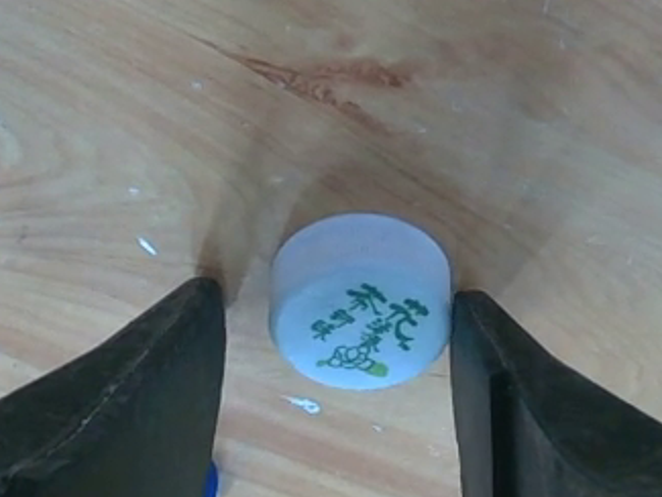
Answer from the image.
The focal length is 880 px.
Prompt: What's the depth to the spot at pixel (x=333, y=143)?
A) 0.405 m B) 0.230 m C) 0.131 m
Response: C

Prompt: How far is the spot at pixel (x=416, y=243) from where the picture was taken?
A) 0.666 m B) 0.140 m C) 0.306 m D) 0.064 m
Response: B

Prompt: Where along the depth axis is the spot at pixel (x=422, y=182), counting from the camera?
A) 0.135 m B) 0.067 m
Response: A

